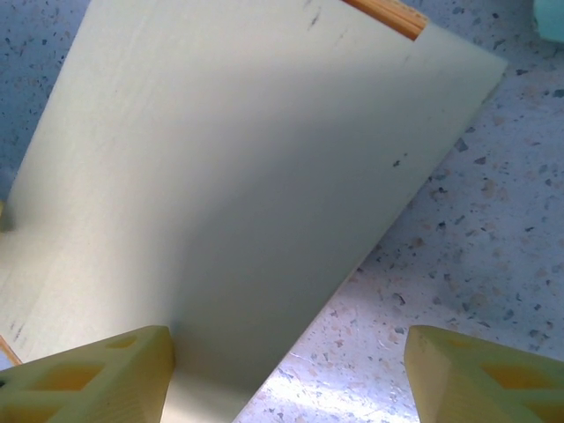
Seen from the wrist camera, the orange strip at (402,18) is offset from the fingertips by 0.02 metres right.
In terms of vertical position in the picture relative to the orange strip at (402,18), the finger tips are further down.
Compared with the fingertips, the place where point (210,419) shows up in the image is lower.
